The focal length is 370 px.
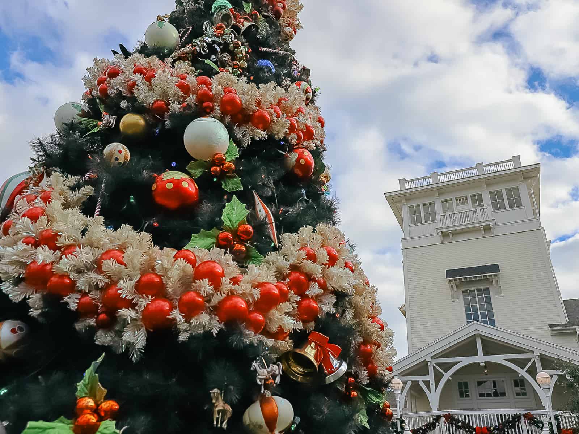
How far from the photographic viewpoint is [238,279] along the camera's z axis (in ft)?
4.81

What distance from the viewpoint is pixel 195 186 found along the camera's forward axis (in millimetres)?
1879

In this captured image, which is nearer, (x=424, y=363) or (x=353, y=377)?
(x=353, y=377)

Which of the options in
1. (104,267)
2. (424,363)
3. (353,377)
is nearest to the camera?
(104,267)

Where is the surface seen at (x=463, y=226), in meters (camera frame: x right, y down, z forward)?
(7.13, 0.40, 15.01)

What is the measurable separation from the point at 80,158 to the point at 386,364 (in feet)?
6.97

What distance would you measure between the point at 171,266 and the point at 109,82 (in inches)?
59.1

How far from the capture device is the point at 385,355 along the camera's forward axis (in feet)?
7.37

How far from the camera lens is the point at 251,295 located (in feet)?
4.74

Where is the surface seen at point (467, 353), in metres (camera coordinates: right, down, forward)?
(6.07, 4.65, 12.51)

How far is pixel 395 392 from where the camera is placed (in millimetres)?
10569

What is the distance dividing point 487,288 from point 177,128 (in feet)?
49.2

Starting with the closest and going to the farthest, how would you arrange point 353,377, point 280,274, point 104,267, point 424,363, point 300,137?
point 104,267, point 280,274, point 353,377, point 300,137, point 424,363

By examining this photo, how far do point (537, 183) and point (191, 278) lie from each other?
18.2 metres

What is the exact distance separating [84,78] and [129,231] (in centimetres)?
155

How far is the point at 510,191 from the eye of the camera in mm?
15097

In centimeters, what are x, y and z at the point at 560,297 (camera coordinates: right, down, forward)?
(964, 288, 1295)

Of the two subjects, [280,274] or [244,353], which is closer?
[244,353]

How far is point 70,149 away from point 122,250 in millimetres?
882

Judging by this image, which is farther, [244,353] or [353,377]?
[353,377]

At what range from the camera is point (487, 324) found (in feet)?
43.8

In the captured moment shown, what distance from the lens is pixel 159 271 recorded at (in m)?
1.39

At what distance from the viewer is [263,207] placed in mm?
1969
